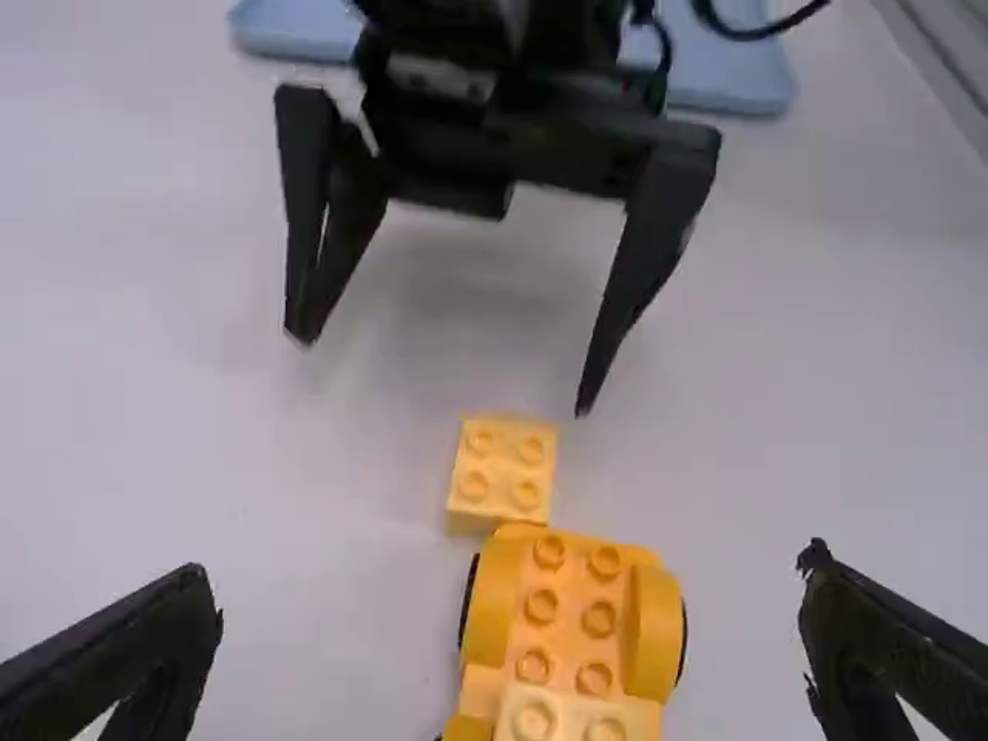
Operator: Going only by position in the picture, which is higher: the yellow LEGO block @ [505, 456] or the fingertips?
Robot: the yellow LEGO block @ [505, 456]
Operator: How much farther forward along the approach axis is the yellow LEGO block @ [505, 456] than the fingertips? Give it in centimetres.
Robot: 9.5 cm
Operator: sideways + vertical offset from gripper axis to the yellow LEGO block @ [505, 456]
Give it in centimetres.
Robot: 0.1 cm left, 3.7 cm down
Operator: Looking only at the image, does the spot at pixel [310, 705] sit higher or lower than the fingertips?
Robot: lower
